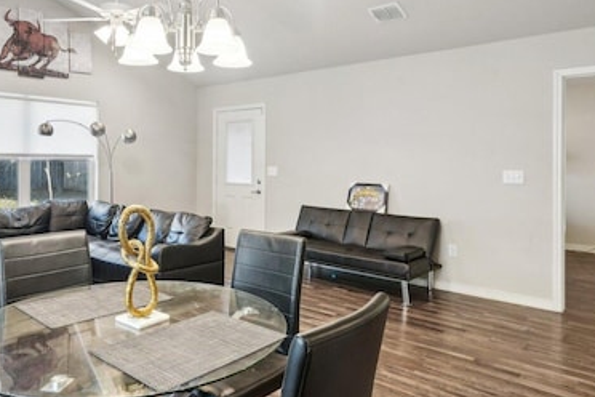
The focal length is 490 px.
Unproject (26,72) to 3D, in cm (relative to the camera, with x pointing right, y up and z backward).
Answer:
(-321, 148, -529)

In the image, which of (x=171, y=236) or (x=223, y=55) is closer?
(x=223, y=55)

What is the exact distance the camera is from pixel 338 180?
6053 mm

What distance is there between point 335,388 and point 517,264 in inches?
168

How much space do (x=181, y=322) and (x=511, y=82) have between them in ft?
13.7

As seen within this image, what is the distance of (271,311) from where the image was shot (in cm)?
206

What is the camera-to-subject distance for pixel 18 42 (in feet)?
16.9

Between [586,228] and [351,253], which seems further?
[586,228]

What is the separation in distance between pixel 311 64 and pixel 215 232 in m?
2.56

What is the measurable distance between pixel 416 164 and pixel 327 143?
3.83ft

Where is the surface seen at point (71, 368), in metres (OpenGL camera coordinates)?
(-0.68, -0.51, -1.42)

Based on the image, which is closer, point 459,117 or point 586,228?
point 459,117

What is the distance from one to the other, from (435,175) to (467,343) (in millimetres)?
2012

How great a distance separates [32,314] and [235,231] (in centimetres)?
540

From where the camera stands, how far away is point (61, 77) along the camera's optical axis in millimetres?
5638

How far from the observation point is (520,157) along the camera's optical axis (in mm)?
4841

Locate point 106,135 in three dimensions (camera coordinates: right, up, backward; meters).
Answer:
(-2.56, 0.85, -6.19)

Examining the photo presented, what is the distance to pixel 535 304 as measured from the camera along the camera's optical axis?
4.86 metres

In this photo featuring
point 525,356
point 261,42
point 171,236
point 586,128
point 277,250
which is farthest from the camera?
point 586,128

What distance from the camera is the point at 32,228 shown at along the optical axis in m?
4.92

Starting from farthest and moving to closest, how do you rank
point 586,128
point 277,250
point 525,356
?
1. point 586,128
2. point 525,356
3. point 277,250

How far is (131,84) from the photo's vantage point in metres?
6.42

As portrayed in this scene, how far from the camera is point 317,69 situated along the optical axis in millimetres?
6087
